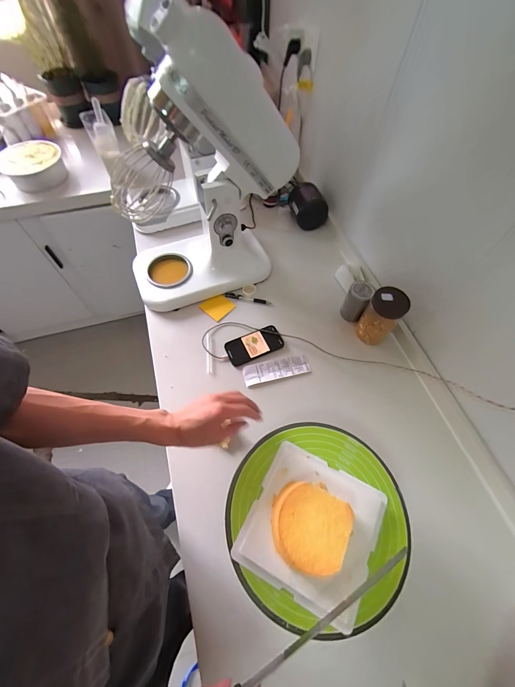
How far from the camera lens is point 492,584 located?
54.9 cm

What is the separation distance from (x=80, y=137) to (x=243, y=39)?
78.6 cm

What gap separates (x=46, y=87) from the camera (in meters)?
1.136

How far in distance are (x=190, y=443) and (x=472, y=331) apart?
24.99 inches

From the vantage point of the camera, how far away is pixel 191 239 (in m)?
0.927

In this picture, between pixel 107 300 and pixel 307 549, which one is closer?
pixel 307 549

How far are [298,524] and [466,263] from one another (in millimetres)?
613

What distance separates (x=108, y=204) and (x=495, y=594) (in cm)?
152.4

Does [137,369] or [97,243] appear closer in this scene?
[97,243]

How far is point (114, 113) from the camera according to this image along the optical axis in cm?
119.3

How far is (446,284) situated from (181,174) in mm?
942

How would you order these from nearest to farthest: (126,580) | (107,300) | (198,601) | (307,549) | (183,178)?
(126,580)
(307,549)
(198,601)
(183,178)
(107,300)

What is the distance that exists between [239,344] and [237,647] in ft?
1.883

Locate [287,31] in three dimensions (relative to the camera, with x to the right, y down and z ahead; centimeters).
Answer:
(9.0, -92.9, 85.1)

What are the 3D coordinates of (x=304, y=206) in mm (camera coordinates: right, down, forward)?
(152, -441, 922)

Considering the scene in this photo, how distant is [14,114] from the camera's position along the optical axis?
3.460 feet

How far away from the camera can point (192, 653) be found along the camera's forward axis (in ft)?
2.018

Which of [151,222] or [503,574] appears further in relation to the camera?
[151,222]

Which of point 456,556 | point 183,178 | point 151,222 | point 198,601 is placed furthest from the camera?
point 183,178

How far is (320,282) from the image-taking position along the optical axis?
2.854 ft

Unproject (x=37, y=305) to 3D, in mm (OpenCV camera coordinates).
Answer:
(-1091, -190, 1420)

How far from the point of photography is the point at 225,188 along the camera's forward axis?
0.667 metres

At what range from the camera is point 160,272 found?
2.667 feet
